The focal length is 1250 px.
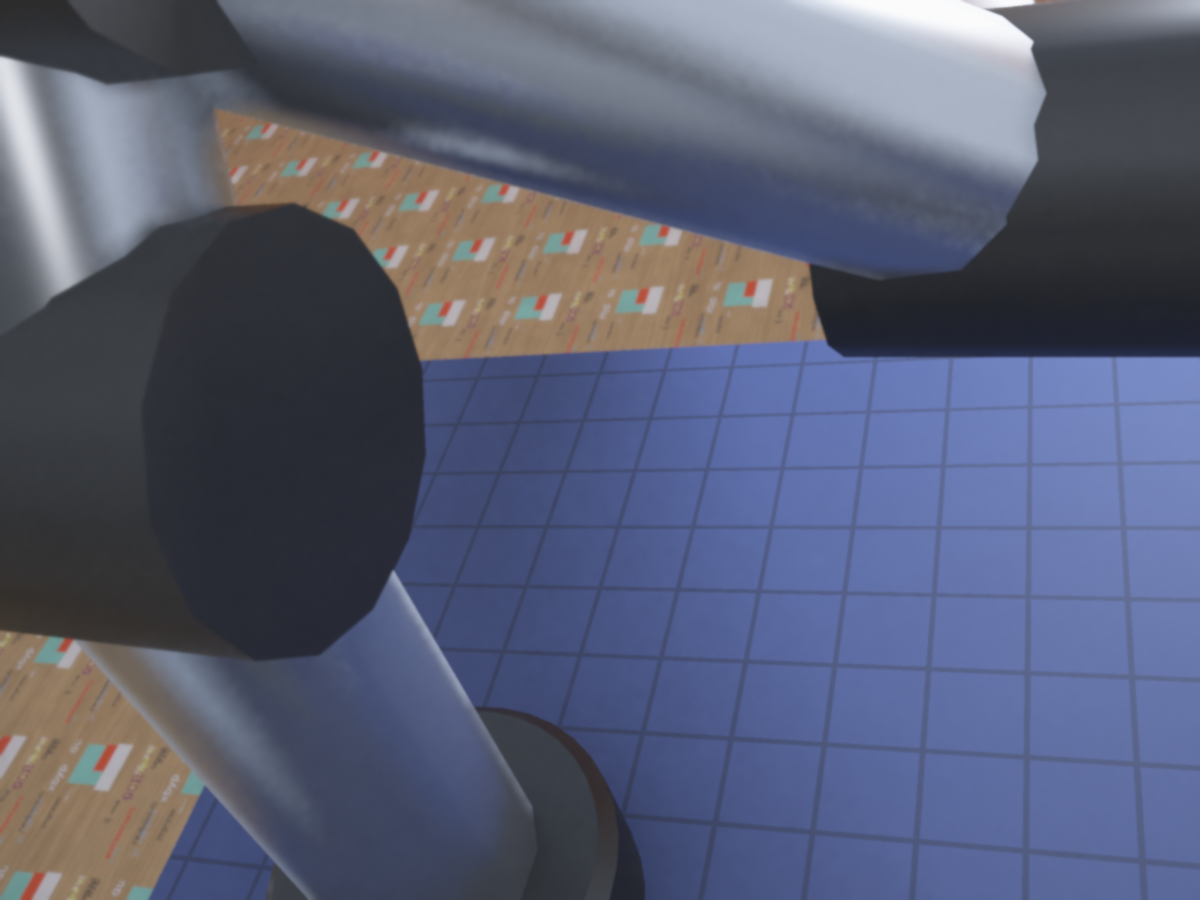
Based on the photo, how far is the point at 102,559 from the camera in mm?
172

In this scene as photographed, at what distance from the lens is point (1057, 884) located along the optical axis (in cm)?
29.8

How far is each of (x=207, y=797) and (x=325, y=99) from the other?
266 millimetres

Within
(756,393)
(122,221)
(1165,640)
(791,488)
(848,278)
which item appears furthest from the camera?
(756,393)

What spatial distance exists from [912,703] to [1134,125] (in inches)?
7.05

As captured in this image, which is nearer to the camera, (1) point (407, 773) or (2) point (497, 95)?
(2) point (497, 95)

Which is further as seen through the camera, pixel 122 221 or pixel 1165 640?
pixel 1165 640

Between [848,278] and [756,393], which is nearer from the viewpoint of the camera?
[848,278]

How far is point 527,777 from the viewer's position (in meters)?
0.317

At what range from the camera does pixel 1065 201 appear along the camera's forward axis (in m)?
0.221

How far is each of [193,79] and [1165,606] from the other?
0.933ft

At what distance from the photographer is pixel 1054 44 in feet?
0.740

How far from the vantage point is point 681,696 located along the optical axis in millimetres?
365

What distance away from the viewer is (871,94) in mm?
208

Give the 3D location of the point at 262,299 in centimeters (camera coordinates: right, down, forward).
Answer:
(-5.0, -2.2, 18.4)

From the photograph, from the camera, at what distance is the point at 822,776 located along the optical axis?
0.335 metres

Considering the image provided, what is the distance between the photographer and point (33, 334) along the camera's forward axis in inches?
6.85

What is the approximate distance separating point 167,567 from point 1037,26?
0.179 meters

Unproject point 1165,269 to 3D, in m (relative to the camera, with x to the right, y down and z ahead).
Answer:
(0.100, -0.032, 0.221)

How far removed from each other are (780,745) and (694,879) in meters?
0.044

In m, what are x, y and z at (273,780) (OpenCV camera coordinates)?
(-0.061, 0.062, 0.235)

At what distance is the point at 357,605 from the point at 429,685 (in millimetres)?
50

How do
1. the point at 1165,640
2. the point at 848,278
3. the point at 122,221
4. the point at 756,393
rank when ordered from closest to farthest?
the point at 122,221
the point at 848,278
the point at 1165,640
the point at 756,393
